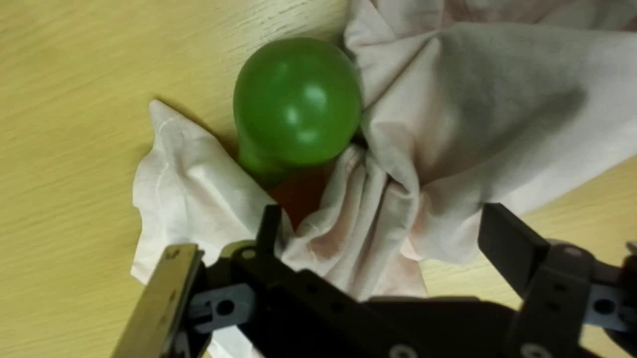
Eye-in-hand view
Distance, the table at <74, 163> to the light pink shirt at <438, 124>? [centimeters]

24.5 centimeters

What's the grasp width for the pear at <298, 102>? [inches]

2.4 inches

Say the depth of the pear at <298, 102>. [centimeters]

16.0 centimeters

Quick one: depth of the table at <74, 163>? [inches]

10.2 inches

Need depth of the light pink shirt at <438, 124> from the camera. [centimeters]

19.1 centimeters

